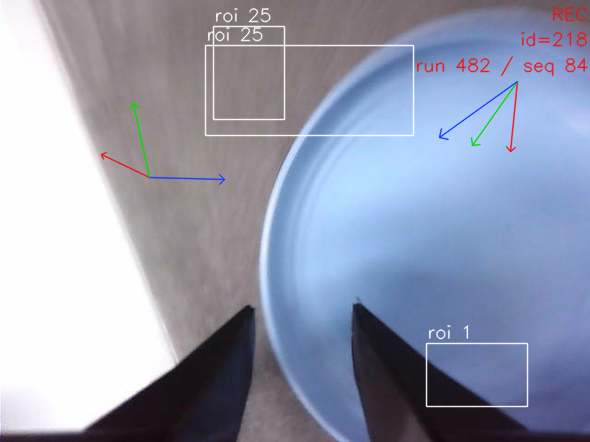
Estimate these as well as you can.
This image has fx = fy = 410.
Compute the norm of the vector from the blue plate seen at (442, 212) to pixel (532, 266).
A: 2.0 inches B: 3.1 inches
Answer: A
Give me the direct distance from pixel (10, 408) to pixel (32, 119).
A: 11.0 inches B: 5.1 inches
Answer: B
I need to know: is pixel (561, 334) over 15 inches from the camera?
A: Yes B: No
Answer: B
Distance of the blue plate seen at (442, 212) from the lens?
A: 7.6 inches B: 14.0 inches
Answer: A
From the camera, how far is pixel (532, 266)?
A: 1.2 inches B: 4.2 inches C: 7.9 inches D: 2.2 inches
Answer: C
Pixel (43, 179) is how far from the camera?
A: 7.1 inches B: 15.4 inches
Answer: A
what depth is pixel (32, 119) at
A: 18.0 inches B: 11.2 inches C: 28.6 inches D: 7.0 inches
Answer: D
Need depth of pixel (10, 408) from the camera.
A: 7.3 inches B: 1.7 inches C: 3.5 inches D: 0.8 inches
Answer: A
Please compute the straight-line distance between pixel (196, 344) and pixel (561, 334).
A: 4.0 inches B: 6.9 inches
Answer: B
